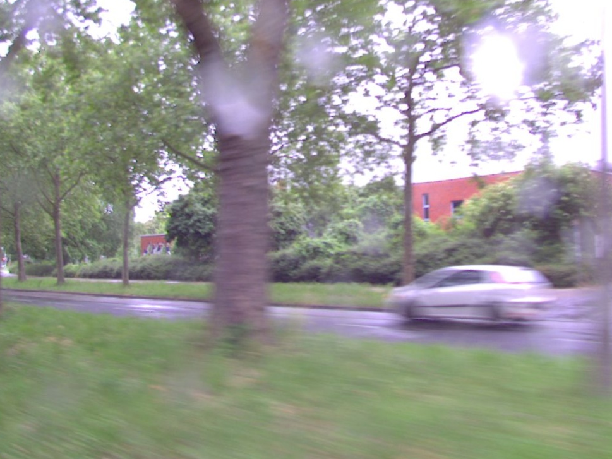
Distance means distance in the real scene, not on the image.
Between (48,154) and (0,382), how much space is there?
3046 cm

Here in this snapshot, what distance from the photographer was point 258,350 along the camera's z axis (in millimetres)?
7237

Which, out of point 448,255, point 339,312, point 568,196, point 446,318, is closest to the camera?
point 446,318

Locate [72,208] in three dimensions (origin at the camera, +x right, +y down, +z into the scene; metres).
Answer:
(-17.21, -1.46, 48.33)

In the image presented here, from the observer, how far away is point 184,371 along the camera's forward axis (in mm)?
7312

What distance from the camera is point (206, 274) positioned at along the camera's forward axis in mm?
45113

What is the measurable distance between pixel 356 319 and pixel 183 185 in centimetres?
2110

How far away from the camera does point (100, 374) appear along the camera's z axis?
26.7ft

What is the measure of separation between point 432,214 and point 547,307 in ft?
94.8

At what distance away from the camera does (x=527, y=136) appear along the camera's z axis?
22.6 meters

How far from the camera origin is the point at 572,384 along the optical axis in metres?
6.79

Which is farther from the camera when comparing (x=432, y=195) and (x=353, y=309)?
(x=432, y=195)

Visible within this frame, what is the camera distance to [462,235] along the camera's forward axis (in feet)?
104

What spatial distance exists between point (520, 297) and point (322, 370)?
833 cm

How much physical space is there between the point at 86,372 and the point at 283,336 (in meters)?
2.47

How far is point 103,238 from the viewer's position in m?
79.1

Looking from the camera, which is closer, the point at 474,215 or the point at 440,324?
the point at 440,324

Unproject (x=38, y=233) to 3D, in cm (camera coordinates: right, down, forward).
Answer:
(-2581, 44, 6326)

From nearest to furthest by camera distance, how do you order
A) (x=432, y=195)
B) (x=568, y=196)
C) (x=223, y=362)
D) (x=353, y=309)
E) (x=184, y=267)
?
(x=223, y=362), (x=353, y=309), (x=568, y=196), (x=432, y=195), (x=184, y=267)

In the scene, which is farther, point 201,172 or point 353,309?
point 201,172

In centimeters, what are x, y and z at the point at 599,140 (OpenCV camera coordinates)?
(220, -65, 460)

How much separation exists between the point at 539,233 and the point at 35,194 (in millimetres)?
35418

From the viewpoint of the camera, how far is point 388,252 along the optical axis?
33.5 meters
